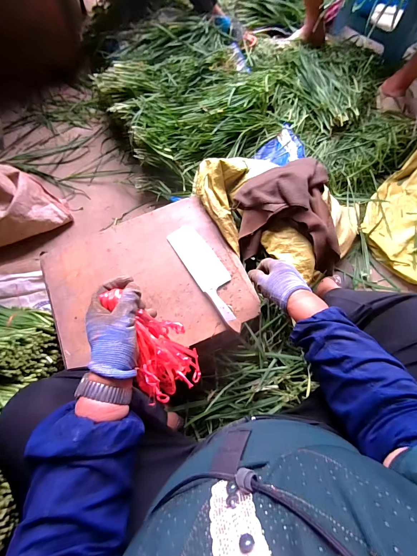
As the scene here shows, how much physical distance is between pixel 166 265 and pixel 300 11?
1.340 meters

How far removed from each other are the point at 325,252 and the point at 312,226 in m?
0.085

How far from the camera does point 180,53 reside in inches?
40.88

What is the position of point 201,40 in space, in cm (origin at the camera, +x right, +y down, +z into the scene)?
(-2.6, -93.5, 108.8)

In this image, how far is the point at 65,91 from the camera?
3.926 feet

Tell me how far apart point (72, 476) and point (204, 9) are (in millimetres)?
1527

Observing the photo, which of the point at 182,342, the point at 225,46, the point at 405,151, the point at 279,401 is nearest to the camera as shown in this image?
the point at 182,342

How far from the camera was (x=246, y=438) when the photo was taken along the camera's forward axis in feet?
1.146

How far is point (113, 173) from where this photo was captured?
3.482ft

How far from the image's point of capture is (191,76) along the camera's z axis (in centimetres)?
102.3

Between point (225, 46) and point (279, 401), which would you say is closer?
point (279, 401)

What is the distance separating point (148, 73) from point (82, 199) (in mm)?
520

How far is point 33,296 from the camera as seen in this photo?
0.915 metres

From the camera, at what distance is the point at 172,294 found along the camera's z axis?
64.0 cm

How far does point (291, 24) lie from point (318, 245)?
121.1 centimetres

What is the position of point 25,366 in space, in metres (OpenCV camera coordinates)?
(-0.391, 0.188, 0.588)

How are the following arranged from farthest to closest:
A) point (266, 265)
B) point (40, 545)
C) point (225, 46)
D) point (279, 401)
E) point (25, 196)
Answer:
point (225, 46) → point (25, 196) → point (279, 401) → point (266, 265) → point (40, 545)

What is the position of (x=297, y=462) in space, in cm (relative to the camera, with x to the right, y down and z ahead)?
(8.3, 17.2, 25.7)

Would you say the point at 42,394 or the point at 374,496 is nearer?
the point at 374,496

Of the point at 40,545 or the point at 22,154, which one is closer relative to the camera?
the point at 40,545

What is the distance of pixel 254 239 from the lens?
68.6cm

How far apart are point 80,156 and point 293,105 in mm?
859

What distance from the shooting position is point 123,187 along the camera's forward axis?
1039mm
